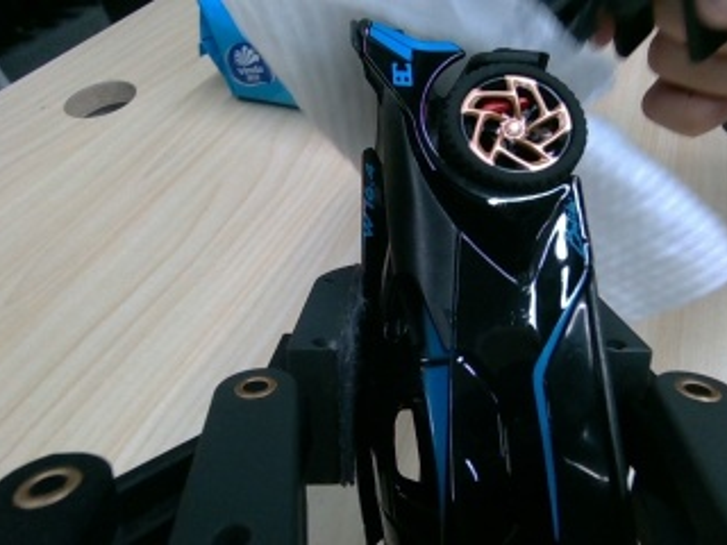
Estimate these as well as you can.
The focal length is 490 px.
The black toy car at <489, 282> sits 3 inches from the camera.
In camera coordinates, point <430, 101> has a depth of 3 inches.
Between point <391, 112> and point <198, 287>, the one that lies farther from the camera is point <198, 287>.
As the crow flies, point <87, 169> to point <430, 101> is 12 inches.
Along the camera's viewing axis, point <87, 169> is 12 inches out.
